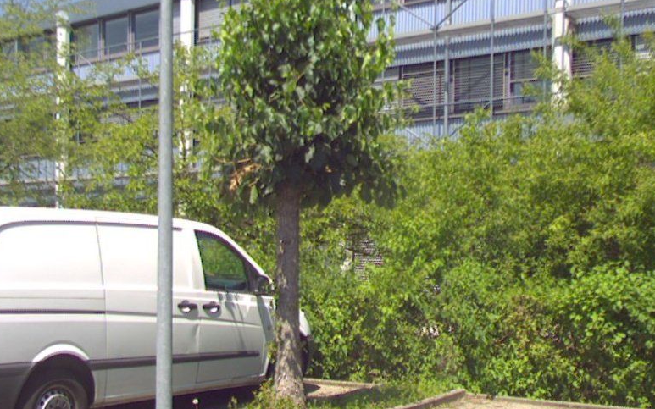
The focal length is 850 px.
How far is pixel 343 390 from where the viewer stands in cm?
960

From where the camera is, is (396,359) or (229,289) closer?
(229,289)

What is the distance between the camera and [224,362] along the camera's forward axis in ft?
26.2

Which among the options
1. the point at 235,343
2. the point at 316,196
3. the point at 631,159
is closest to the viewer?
the point at 316,196

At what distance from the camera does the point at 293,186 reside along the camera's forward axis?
7105 millimetres

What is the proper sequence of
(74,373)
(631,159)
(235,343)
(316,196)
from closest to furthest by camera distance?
(74,373) → (316,196) → (235,343) → (631,159)

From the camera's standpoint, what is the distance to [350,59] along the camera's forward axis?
6978mm

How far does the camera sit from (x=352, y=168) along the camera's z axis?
7378mm

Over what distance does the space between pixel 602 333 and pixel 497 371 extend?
1.18 m

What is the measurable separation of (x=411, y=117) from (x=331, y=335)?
12.5ft

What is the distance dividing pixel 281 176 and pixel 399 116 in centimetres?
144

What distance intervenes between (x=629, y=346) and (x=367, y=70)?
412cm

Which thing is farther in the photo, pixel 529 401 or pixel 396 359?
pixel 396 359

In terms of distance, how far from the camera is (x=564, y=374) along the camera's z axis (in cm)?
887

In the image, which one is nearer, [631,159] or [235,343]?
[235,343]

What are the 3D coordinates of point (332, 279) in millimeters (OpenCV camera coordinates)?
(58, 904, 10430)

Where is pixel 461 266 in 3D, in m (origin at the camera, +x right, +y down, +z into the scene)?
(1.72, 0.78, 10.98)

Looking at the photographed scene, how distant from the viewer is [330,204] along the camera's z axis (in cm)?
726

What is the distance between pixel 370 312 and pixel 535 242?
7.09ft

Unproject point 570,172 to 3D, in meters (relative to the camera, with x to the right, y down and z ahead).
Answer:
(2.75, -0.35, 9.76)

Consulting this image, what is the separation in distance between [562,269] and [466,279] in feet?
3.72

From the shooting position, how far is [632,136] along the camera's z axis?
9.11m

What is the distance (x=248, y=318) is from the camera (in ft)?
27.3
